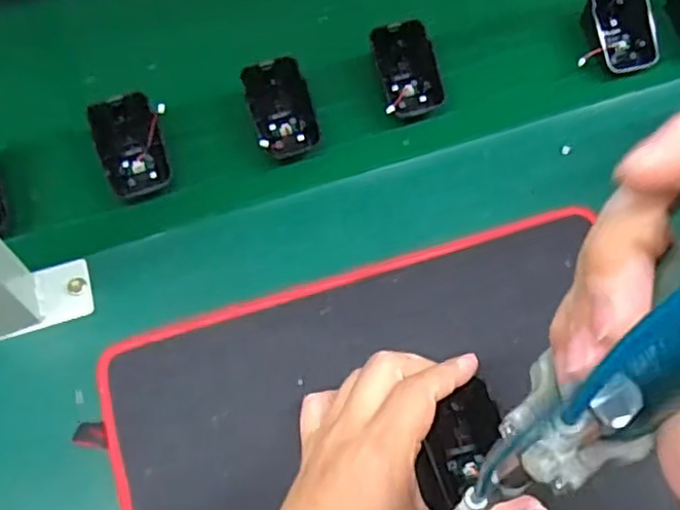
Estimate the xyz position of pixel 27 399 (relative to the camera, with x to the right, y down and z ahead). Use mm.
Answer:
(-187, 86, 409)

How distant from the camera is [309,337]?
1.407ft

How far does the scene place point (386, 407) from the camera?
1.137 ft

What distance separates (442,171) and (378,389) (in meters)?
0.185

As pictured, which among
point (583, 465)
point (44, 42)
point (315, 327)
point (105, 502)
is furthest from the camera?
point (44, 42)

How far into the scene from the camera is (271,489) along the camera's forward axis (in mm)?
397

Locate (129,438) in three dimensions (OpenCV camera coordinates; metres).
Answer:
(-0.121, 0.106, 0.396)

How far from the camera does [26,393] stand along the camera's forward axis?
411mm

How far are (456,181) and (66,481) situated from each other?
31.1 centimetres

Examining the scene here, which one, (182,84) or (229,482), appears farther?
(182,84)

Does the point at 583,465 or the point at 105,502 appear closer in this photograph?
the point at 583,465

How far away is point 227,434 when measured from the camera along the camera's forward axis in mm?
404

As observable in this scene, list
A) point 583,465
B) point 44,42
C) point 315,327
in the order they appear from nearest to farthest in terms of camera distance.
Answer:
point 583,465, point 315,327, point 44,42

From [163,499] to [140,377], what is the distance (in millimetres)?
72

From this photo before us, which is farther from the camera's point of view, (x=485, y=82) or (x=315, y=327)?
(x=485, y=82)

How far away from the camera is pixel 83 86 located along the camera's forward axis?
53.4cm

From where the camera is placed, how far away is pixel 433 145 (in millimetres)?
492

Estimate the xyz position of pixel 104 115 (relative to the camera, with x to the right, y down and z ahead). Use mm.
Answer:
(-159, -94, 461)

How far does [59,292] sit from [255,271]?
0.406 feet

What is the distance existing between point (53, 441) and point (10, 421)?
3.0cm

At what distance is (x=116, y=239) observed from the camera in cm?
45.5

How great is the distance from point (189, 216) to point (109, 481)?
17.4 cm

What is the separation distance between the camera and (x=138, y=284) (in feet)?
1.453
